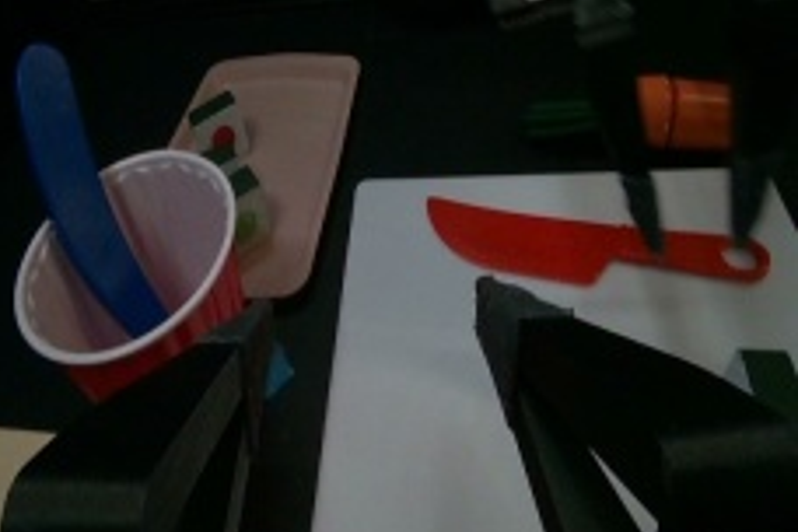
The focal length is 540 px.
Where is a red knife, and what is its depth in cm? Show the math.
Pixel: (561, 250)
Edge pixels: (592, 282), (599, 227)
Size in the image = sqrt((599 - 592)^2 + (282 - 227)^2) = 55 px
True size: about 3.1 cm
Depth = focal length * true size / size in the image = 540 * 3.1 / 55 = 30.4 cm
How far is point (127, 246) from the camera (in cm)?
26.2
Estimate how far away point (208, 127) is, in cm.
41.4
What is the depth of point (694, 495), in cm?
7.1
